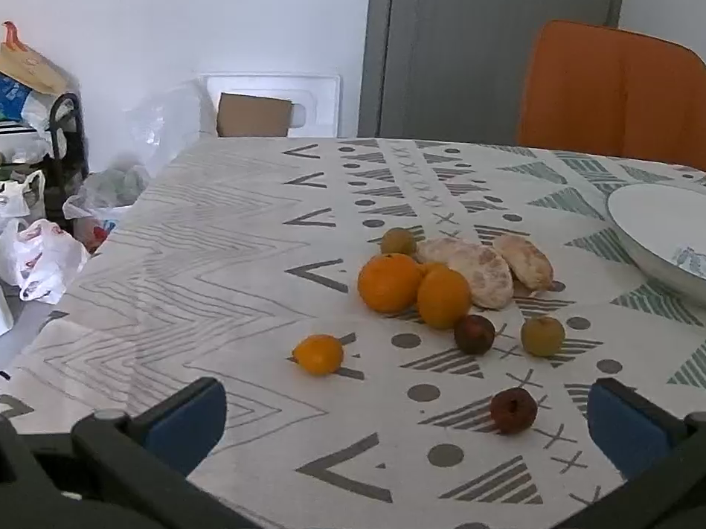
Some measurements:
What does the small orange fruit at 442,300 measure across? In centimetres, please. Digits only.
3.4
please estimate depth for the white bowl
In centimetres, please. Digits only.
49.7
